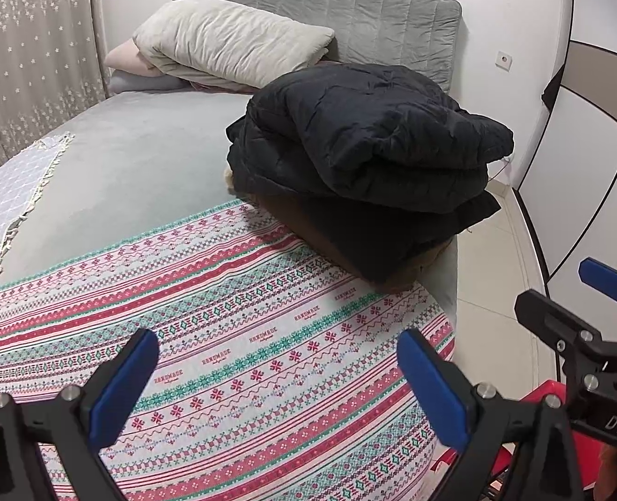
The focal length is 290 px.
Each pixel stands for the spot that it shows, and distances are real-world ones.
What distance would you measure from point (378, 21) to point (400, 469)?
5.177 ft

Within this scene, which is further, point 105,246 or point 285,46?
point 285,46

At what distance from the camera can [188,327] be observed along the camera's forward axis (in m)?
0.339

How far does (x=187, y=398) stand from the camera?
27.7 centimetres

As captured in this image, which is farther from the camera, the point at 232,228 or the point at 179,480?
the point at 232,228

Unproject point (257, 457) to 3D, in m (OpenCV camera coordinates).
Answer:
(-0.049, 0.222, 0.245)

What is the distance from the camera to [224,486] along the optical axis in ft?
0.700

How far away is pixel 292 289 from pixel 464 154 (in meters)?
0.286

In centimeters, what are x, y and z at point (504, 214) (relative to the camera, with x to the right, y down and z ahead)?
(115.5, -21.1, 138.5)

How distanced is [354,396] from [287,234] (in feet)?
0.904

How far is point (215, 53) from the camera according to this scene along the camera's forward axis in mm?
898

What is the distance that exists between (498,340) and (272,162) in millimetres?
971

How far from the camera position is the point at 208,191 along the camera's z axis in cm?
52.7

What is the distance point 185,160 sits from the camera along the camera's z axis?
60.2 centimetres

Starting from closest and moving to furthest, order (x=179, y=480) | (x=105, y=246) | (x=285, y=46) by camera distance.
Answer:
1. (x=179, y=480)
2. (x=105, y=246)
3. (x=285, y=46)

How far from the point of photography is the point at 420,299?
1.367 feet

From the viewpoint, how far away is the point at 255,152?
36.7 centimetres

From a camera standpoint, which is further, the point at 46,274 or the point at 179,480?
the point at 46,274

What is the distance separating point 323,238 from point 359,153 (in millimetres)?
201

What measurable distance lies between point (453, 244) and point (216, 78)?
1.066 metres

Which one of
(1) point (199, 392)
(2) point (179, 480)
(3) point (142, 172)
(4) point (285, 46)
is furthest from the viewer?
(4) point (285, 46)

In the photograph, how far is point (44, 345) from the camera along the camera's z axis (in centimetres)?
25.8

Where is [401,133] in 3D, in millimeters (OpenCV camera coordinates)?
(82, -101, 225)
